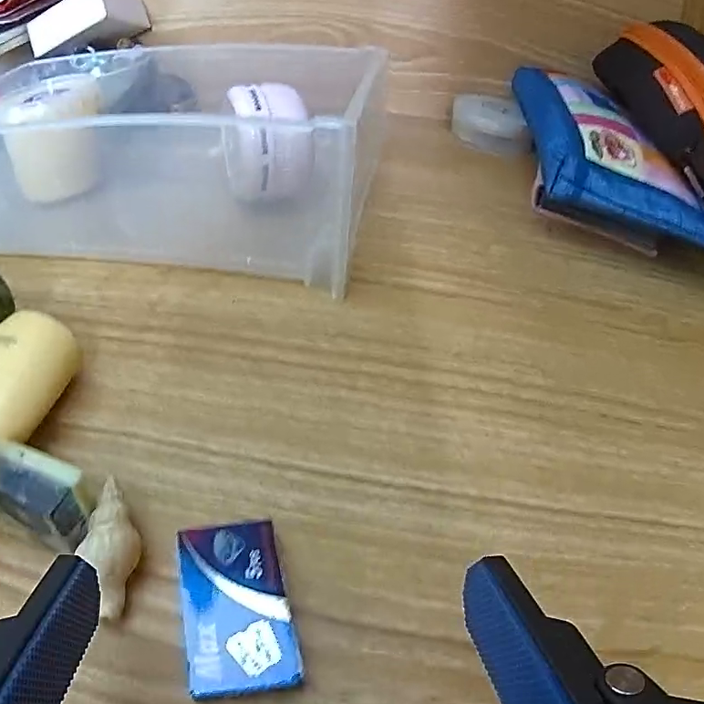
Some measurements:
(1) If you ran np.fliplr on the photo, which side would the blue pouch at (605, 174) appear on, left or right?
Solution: left
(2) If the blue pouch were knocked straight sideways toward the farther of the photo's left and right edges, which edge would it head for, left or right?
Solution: left
